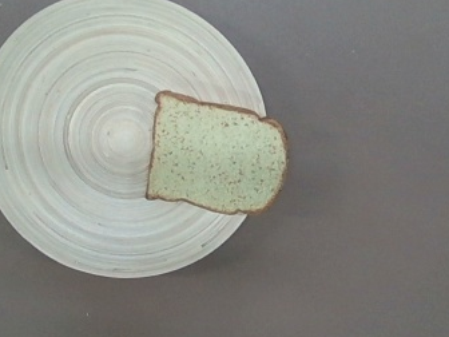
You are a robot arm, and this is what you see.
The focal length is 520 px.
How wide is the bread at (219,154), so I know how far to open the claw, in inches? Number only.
5.6
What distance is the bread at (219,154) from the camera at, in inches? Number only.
20.8
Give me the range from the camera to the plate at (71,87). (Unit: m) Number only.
0.537
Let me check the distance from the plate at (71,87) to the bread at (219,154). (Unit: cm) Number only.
16.9
